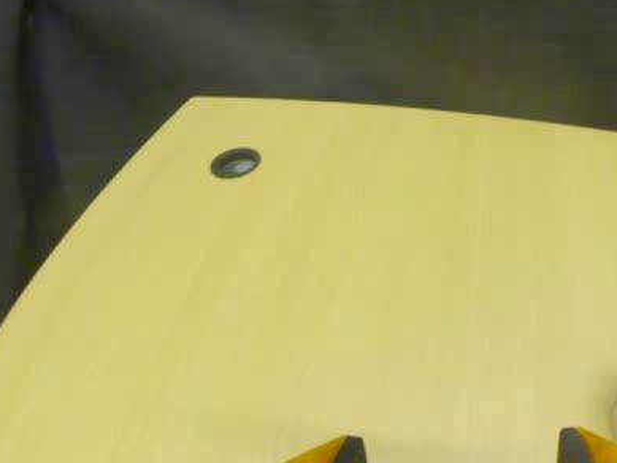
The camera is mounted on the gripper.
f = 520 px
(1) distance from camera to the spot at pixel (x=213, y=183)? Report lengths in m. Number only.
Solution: 0.532
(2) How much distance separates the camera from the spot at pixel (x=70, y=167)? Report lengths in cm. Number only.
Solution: 92.7
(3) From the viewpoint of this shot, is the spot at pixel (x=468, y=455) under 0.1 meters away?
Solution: No.
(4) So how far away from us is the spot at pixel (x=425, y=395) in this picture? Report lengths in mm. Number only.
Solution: 314
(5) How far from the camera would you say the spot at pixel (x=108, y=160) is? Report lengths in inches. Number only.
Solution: 35.7
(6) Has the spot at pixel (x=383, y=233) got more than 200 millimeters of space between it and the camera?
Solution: Yes.
